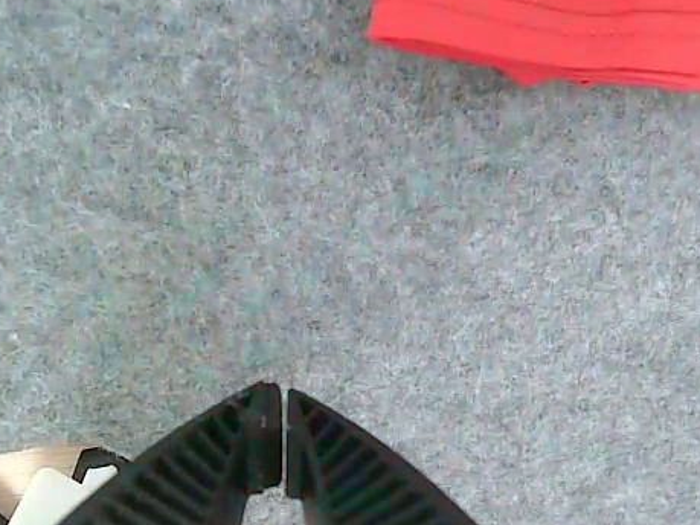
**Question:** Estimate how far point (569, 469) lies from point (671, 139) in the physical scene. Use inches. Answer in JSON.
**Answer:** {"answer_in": 5.0}

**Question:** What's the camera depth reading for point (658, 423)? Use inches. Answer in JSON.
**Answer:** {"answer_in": 10.6}

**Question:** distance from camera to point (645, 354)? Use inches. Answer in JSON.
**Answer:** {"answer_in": 10.2}

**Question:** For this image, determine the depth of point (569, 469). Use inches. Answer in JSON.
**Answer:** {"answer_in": 10.6}

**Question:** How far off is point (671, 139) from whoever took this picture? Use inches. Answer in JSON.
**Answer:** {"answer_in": 9.4}

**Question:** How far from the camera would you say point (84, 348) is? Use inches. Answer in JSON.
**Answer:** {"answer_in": 9.1}

